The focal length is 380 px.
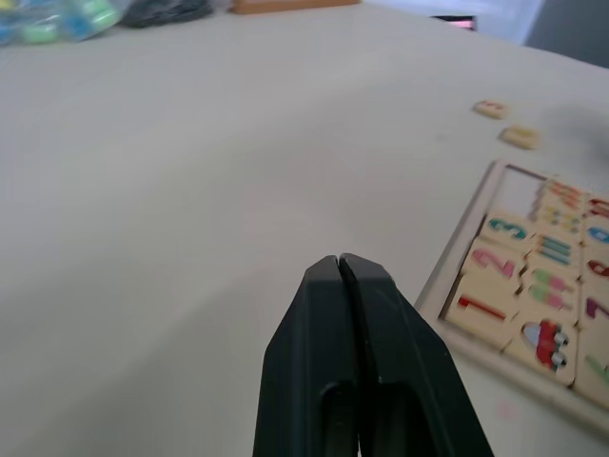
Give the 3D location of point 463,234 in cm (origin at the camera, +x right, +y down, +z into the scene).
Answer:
(9.3, 0.4, 21.9)

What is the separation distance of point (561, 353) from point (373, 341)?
5.63 inches

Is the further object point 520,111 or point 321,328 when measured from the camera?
point 520,111

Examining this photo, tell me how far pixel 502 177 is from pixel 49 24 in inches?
17.14

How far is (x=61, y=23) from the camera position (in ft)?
1.202

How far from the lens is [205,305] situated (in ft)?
0.524

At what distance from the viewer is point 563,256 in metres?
0.211

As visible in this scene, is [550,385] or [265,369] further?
[550,385]

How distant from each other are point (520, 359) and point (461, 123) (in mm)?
251

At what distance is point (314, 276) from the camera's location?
82 millimetres

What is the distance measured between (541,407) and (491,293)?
5.3 cm

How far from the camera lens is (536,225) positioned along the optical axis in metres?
0.232

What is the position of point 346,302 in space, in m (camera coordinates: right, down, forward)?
(0.008, 0.015, 0.074)

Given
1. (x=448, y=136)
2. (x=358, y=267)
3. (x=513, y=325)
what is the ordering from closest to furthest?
(x=358, y=267) < (x=513, y=325) < (x=448, y=136)

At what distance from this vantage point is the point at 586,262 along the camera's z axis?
21.0cm

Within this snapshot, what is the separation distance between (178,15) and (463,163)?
401 millimetres

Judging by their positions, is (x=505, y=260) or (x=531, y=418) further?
(x=505, y=260)

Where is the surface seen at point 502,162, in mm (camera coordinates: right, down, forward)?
(158, -52, 297)

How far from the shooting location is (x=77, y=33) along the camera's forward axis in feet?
1.236

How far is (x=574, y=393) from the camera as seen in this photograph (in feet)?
0.488

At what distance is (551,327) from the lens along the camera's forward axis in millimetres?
171

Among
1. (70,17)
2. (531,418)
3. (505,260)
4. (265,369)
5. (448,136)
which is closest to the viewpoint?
(265,369)

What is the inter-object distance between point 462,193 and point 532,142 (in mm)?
138
